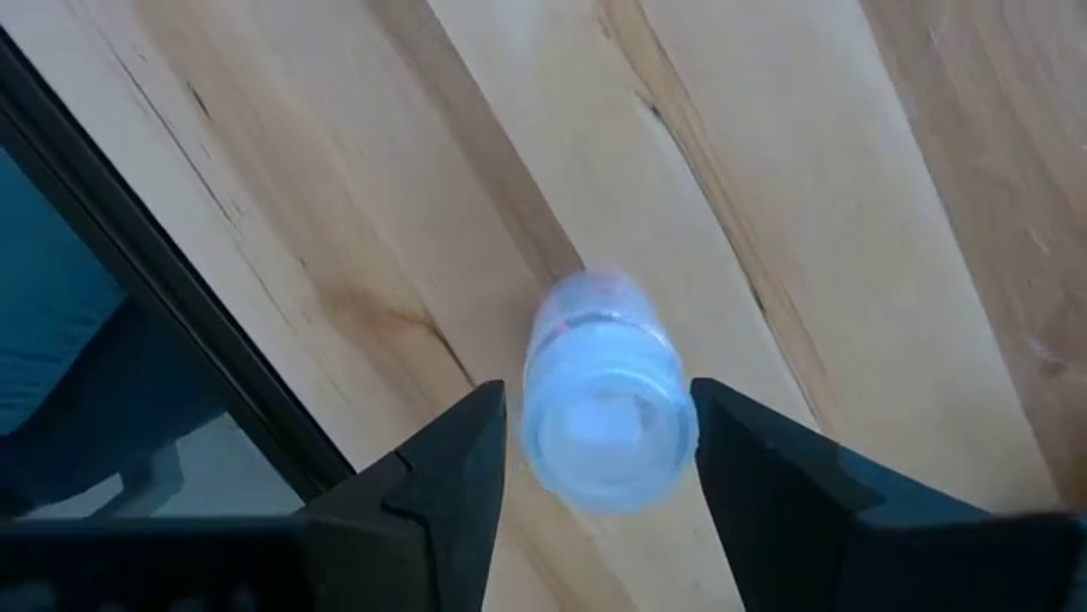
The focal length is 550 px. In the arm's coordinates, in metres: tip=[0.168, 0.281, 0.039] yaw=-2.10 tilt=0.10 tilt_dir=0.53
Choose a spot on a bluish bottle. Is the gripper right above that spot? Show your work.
Bluish bottle: at (607, 424)
Going straight down, the gripper lands at: (607, 399)
Offset right in the image ≈ 0.000 m
Offset up in the image ≈ 0.007 m (as if seen from straight overhead; perspective puts the point's pixel below the landing spot)
Image right, in the arm's axes = (cos(yaw), sin(yaw)) = (cos(-2.10), sin(-2.10)) = (-0.505, -0.863)
Image up, in the arm's axes = (-sin(yaw), cos(yaw)) = (0.863, -0.505)
Move = offset right × image right + offset up × image up = 0.000 × (-0.505, -0.863) + 0.007 × (0.863, -0.505) = (0.006, -0.004) m
Goal = tip + move = (0.168, 0.281) + (0.006, -0.004) = (0.174, 0.277) m
Length of the move = √(0.006² + (-0.004)²) = 0.007 m
Lined up (within 0.02 m)? 0.007 < 0.02, so yes
